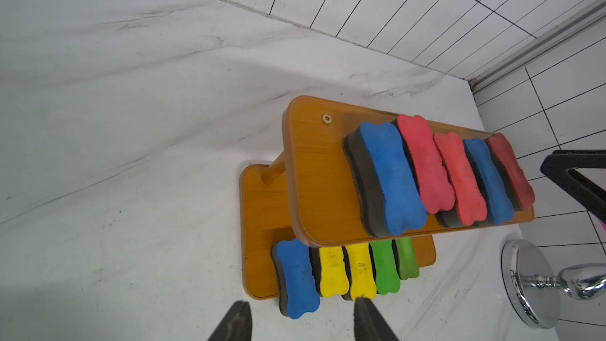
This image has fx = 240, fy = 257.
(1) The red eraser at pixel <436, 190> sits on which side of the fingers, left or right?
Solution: Right.
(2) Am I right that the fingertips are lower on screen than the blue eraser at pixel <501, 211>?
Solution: Yes.
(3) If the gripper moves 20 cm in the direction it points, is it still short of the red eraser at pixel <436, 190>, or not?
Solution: No.
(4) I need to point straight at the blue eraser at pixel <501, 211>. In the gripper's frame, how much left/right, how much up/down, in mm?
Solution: 171 mm to the right; 31 mm down.
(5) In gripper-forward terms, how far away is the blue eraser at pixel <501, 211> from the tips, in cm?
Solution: 10.4 cm.
